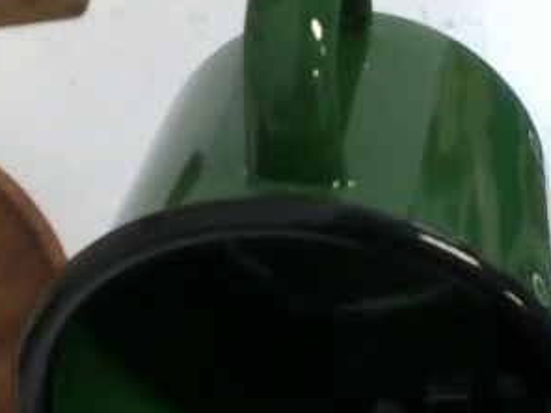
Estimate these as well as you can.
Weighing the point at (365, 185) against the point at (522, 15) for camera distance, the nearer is the point at (365, 185).
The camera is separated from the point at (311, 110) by 15 cm.
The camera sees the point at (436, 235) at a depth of 14 cm.
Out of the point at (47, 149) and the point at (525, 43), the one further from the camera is the point at (525, 43).
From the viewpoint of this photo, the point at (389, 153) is 16 cm away.
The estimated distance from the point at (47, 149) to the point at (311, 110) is 25 cm.
